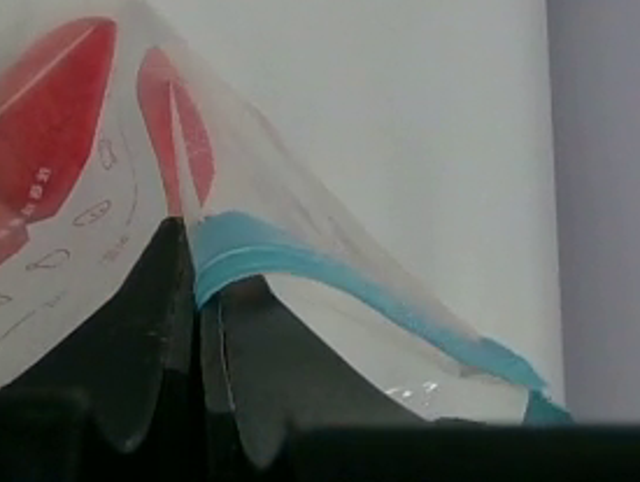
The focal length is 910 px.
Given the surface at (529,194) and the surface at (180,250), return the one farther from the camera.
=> the surface at (529,194)
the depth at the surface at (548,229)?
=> 79.8 centimetres
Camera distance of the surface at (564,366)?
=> 80.9 centimetres
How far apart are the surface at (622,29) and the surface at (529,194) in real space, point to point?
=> 20.8 centimetres
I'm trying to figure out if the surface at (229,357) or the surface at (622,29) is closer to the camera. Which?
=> the surface at (229,357)
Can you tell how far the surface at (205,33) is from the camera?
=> 41.8 centimetres
